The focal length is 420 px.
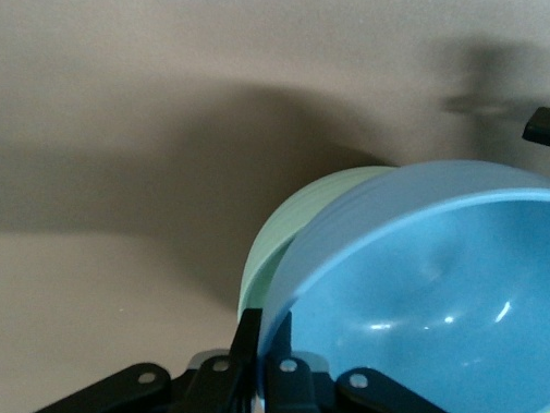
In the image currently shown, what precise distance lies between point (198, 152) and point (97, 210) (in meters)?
0.059

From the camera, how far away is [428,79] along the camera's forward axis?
197 millimetres

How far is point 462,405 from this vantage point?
0.589ft

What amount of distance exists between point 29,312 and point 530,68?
11.75 inches

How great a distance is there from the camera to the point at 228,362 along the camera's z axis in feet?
0.399

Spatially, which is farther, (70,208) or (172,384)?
(70,208)

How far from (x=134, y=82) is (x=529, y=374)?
20.3 cm

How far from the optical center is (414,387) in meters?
0.189

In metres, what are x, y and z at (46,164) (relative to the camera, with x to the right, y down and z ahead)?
(-0.103, -0.019, 0.193)

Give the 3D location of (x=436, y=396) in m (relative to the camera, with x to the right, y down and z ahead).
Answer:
(0.071, 0.083, 0.185)

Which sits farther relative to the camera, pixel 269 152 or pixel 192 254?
pixel 192 254

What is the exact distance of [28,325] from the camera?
0.820 ft

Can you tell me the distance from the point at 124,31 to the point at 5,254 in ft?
0.433

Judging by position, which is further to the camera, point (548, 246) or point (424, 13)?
point (424, 13)

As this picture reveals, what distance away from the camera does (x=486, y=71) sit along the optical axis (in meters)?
0.199

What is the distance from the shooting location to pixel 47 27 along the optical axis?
0.160m

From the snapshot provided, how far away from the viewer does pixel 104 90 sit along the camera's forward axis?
0.582 ft

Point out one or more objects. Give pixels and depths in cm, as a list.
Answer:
- blue bowl [452,305]: 19.0 cm
- green bowl [286,220]: 17.6 cm
